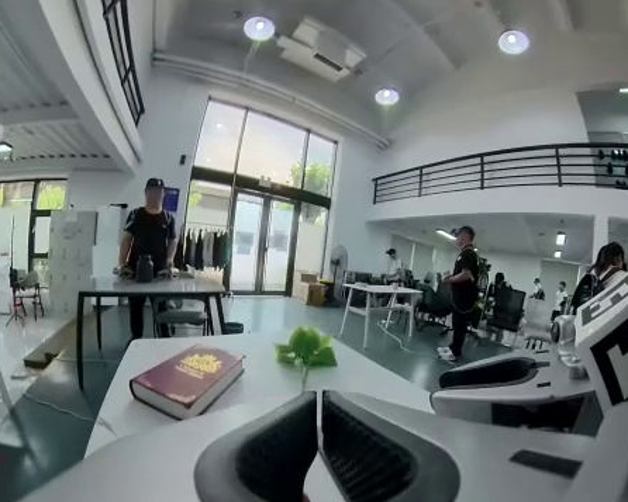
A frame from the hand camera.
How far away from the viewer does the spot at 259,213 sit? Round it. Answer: Around 489 centimetres.
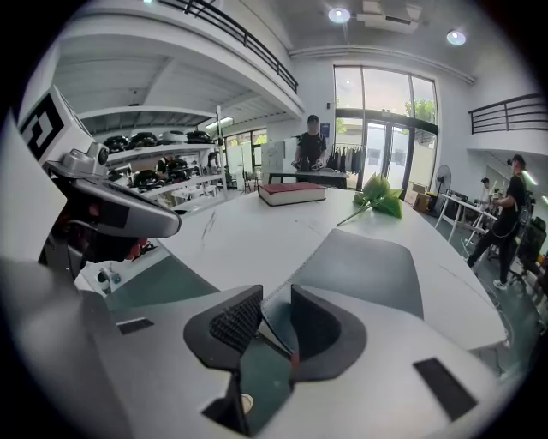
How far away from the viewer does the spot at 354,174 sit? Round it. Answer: Around 364 centimetres.
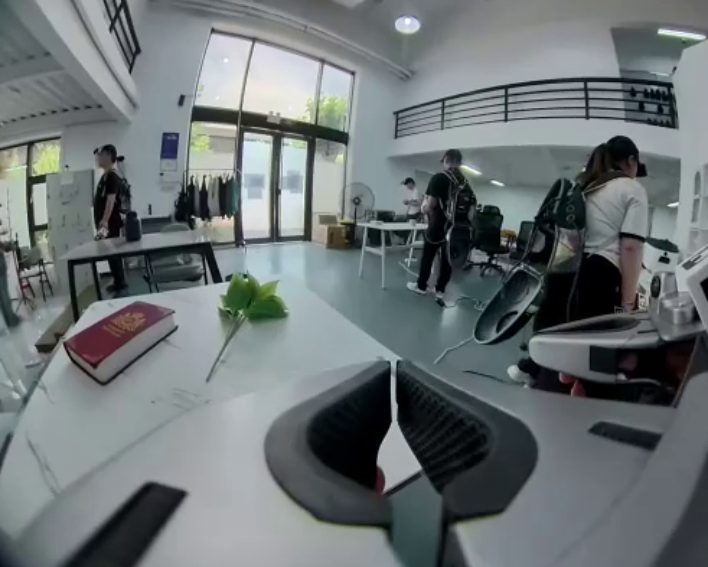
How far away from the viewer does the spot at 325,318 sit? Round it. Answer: Around 57 centimetres.
